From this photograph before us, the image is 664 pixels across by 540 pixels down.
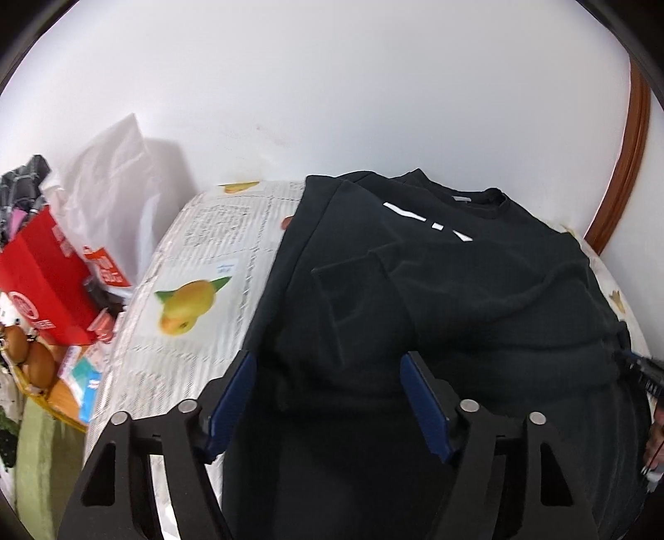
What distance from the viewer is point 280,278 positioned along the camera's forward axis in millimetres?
208

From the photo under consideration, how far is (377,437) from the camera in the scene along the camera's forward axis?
0.149 m

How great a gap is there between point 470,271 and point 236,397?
0.845ft

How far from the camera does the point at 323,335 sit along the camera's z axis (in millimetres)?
185

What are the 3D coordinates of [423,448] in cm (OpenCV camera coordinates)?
(6.3, 11.1, 14.3)

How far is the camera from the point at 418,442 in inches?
5.76

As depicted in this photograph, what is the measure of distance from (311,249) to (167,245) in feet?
0.652

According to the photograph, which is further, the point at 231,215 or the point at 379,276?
the point at 231,215

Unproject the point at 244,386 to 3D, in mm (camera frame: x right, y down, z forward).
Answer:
(-37, 42, 99)

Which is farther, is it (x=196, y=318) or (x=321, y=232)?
(x=321, y=232)

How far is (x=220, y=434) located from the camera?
0.222ft

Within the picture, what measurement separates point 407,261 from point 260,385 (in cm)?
17.1

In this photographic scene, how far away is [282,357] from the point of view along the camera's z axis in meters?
0.173

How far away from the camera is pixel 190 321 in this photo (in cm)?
20.8

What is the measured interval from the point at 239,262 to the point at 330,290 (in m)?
0.115

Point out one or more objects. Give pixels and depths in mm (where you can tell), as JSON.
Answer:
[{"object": "red box", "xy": [42, 278]}, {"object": "black T-shirt", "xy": [457, 291], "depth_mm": 227}, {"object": "white plastic bag", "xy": [116, 183]}]

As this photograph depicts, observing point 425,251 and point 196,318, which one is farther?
point 425,251

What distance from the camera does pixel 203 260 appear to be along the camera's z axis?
0.854 ft
